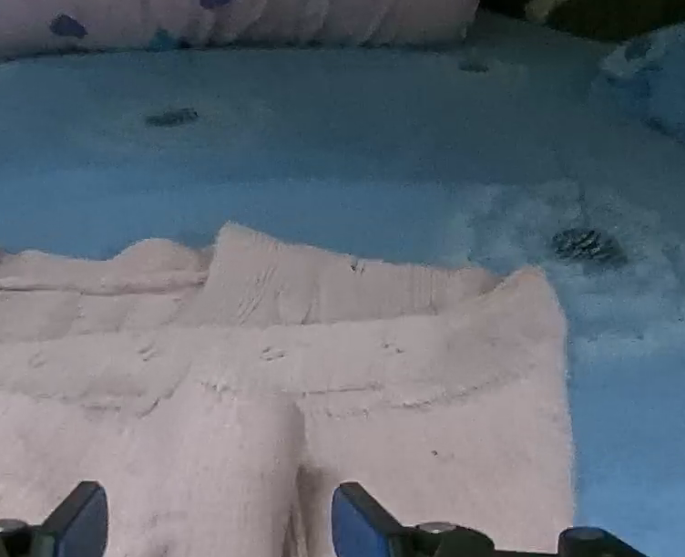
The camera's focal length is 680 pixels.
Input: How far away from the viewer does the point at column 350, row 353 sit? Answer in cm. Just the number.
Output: 29.0
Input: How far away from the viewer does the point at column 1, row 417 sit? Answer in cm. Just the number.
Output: 24.6
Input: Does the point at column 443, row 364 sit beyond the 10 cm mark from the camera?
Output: Yep
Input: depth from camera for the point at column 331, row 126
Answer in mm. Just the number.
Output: 576
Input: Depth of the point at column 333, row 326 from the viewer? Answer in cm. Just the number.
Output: 29.9
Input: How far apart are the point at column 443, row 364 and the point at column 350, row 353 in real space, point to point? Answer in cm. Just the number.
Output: 4.0
